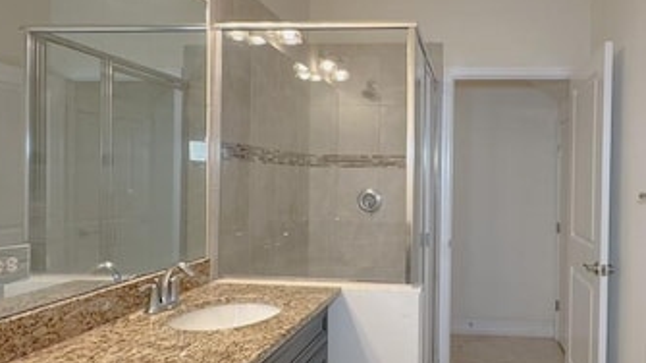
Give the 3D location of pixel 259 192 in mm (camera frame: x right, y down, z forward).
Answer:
(-293, 55, 2692)

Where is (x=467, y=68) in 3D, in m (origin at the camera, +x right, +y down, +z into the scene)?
(0.96, -0.74, 3.07)

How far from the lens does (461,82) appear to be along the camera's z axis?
3447 mm

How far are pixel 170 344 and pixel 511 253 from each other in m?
3.24

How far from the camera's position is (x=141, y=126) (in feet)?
6.29

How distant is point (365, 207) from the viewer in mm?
2980

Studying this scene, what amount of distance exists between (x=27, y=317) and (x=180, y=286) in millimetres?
620

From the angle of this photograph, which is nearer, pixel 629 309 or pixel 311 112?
pixel 629 309

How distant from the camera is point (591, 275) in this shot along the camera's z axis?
231cm

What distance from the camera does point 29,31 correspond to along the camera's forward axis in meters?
1.46

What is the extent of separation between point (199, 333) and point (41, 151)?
0.65 m

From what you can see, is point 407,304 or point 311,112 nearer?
point 407,304

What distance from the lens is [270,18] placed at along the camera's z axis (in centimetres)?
277

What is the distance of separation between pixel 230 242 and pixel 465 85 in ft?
8.18

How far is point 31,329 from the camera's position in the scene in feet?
4.72

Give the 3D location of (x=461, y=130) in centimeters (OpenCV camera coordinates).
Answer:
(122, -44, 408)

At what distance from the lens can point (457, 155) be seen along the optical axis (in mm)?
4109

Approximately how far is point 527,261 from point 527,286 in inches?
8.5

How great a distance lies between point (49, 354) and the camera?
1423 mm

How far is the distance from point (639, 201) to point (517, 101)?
218cm

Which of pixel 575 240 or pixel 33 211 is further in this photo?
pixel 575 240

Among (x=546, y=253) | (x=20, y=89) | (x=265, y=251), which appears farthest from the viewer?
(x=546, y=253)

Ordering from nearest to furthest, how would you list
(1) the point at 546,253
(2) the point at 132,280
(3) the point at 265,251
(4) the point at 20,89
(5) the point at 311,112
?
(4) the point at 20,89 → (2) the point at 132,280 → (3) the point at 265,251 → (5) the point at 311,112 → (1) the point at 546,253
